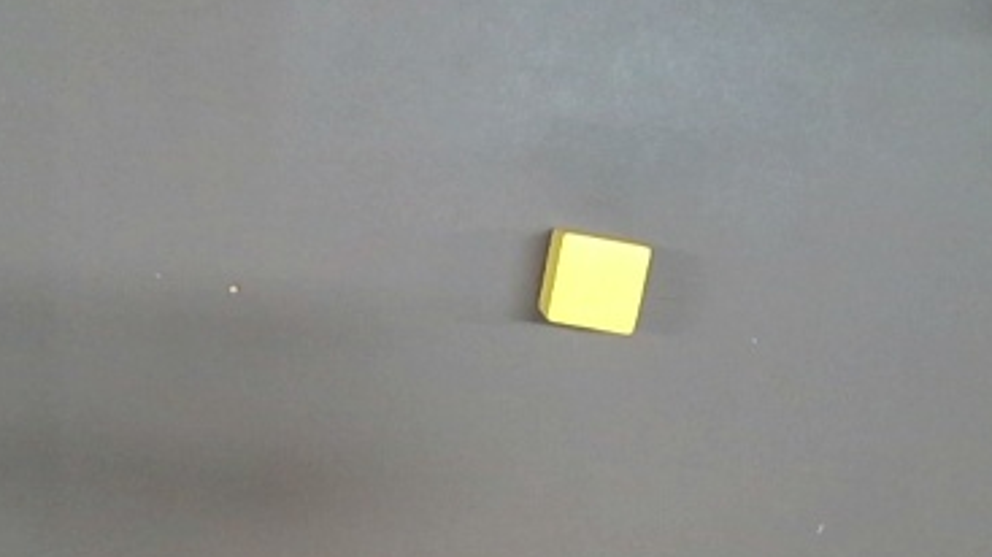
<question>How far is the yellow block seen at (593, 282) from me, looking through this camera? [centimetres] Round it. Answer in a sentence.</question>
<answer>From the viewpoint of this photo, the yellow block seen at (593, 282) is 58 centimetres away.</answer>
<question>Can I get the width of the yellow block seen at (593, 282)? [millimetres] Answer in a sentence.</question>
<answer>A gripper closing on the yellow block seen at (593, 282) needs an opening of about 54 millimetres.</answer>
